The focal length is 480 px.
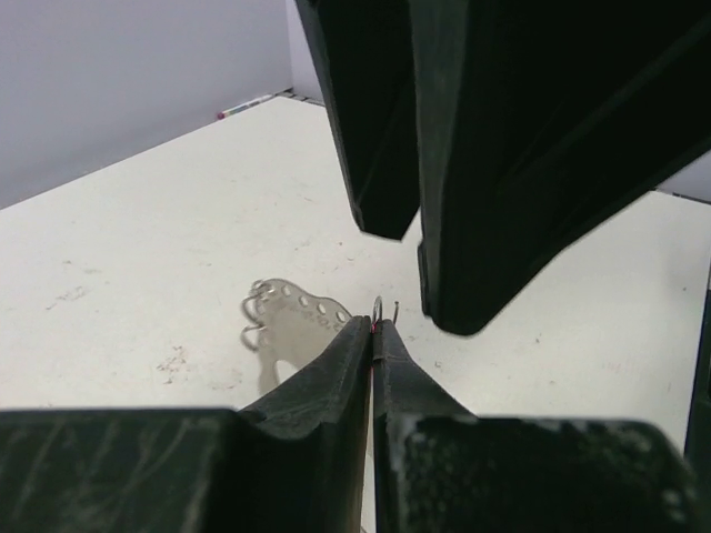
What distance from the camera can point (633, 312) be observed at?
0.415 metres

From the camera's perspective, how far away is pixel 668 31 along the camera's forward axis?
67 millimetres

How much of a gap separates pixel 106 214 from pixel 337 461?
1.858 ft

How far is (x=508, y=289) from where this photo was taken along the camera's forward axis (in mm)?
99

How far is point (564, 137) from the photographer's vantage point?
7.6cm

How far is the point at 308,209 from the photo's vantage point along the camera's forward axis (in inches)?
22.20

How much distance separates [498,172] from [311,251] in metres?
0.425

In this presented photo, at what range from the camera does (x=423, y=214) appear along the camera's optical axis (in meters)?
0.090

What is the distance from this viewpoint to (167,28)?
27.74 inches

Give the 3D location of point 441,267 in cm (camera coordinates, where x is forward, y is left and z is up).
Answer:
(8.9, -1.6, 0.0)

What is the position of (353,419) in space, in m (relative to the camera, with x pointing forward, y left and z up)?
(0.099, 0.000, -0.031)

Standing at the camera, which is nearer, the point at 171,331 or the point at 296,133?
the point at 171,331

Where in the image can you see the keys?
[299,320]

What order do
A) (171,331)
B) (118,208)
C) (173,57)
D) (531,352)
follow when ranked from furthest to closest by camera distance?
(173,57) → (118,208) → (171,331) → (531,352)

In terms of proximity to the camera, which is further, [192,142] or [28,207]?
[192,142]

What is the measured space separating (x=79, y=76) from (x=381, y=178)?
2.161ft

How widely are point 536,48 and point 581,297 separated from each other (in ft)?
1.355

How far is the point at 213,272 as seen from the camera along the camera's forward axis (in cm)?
47.4
